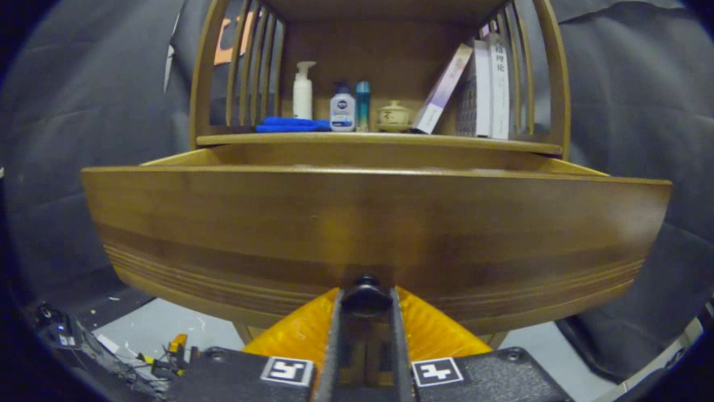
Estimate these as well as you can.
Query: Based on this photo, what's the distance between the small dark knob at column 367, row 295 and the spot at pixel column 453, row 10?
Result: 0.695 m
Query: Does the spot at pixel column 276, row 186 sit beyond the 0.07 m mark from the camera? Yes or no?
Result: yes
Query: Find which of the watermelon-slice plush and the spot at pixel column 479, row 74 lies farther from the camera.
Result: not found
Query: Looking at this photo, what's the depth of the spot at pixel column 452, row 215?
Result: 0.137 m
